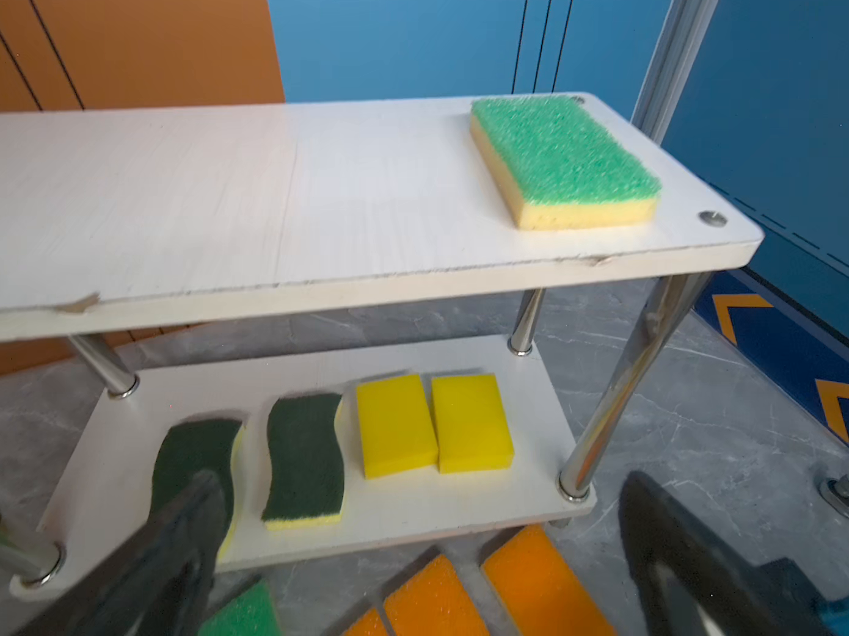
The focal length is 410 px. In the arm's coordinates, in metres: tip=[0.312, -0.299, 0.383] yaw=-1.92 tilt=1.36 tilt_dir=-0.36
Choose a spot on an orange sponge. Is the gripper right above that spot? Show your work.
Orange sponge: at (549, 603)
Going straight down, the gripper lands at: (415, 533)
Gap right in the image ≈ 0.135 m
Gap up in the image ≈ 0.064 m (as if seen from straight overhead; perspective puts the point's pixel below the landing spot)
Image right, in the arm's axes = (cos(yaw), sin(yaw)) = (cos(-1.92), sin(-1.92)) = (-0.342, -0.940)
Image up, in the arm's axes = (-sin(yaw), cos(yaw)) = (0.940, -0.342)
Move = gap right × image right + gap up × image up = 0.135 × (-0.342, -0.940) + 0.064 × (0.940, -0.342) = (0.014, -0.149) m
Target = tip + move = (0.312, -0.299) + (0.014, -0.149) = (0.326, -0.448) m
Length of the move = √(0.014² + (-0.149)²) = 0.150 m
Lined up (within 0.02 m)? 0.150 ≥ 0.02, so no
